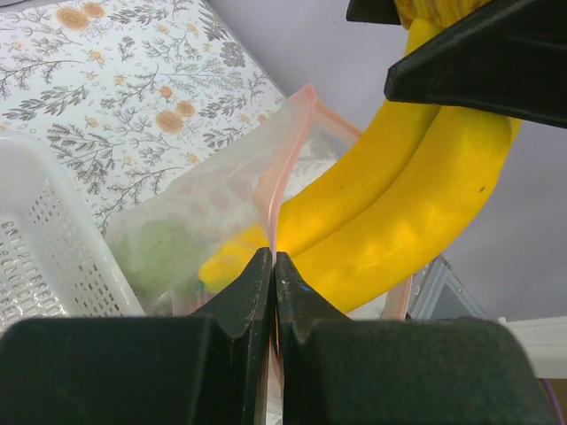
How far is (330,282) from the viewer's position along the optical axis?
6.03 inches

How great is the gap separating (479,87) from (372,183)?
0.056 m

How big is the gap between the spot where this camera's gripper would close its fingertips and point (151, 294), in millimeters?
223

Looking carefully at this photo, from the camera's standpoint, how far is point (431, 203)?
0.474ft

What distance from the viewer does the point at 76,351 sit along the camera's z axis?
1.22 inches

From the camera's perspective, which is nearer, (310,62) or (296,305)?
(296,305)

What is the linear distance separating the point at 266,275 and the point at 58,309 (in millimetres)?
348

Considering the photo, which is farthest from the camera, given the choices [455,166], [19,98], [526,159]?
[526,159]

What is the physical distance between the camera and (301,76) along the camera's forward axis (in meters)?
0.680

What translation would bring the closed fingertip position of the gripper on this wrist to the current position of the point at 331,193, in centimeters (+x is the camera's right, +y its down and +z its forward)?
(2.7, -2.8, 1.0)

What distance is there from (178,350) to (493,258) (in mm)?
788

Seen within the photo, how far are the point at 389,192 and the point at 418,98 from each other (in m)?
0.047

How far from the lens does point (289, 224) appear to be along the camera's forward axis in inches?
6.34

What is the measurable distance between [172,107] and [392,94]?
483 mm

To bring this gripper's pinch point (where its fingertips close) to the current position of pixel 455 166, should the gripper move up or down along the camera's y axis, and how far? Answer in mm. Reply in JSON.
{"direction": "up", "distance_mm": 38}

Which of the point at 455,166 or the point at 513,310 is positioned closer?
the point at 455,166

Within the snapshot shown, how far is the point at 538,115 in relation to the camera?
0.120m

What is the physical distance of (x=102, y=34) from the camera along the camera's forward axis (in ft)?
1.705

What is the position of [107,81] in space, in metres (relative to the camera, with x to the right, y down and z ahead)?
(-0.243, -0.193, 0.496)

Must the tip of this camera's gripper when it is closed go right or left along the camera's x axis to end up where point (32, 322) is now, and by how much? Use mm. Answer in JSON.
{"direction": "left", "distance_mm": 22}

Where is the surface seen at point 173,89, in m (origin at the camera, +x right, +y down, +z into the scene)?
(-0.165, -0.201, 0.551)

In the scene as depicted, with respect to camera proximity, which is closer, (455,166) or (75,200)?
(455,166)

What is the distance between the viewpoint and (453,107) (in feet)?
0.451

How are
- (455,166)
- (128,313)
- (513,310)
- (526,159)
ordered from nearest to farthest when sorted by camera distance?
(455,166) < (128,313) < (526,159) < (513,310)

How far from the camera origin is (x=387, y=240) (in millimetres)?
148

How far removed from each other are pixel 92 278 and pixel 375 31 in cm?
54.7

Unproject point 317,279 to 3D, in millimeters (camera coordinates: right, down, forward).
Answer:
(18, 28, 155)
